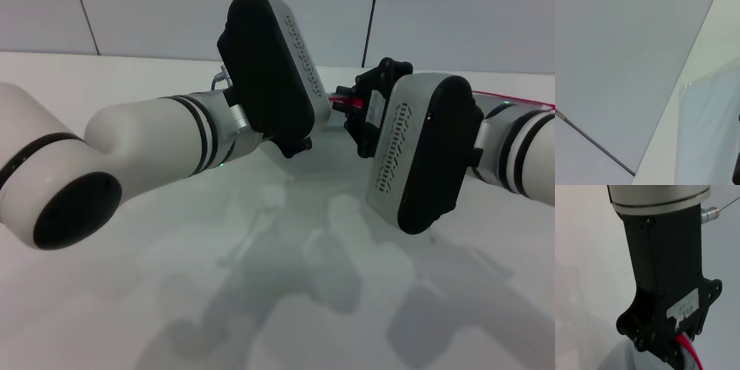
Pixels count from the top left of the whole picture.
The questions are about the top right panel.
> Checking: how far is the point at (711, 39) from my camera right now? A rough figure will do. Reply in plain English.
The point at (711, 39) appears at a camera distance of 0.51m.
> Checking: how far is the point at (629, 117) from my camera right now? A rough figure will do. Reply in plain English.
The point at (629, 117) appears at a camera distance of 0.45m.
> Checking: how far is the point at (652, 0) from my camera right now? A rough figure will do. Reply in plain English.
The point at (652, 0) appears at a camera distance of 0.47m.
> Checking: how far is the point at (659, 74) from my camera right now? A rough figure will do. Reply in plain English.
The point at (659, 74) appears at a camera distance of 0.48m.
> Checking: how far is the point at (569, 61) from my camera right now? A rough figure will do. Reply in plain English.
The point at (569, 61) appears at a camera distance of 0.39m.
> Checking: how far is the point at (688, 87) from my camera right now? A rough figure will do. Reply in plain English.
The point at (688, 87) appears at a camera distance of 0.48m.
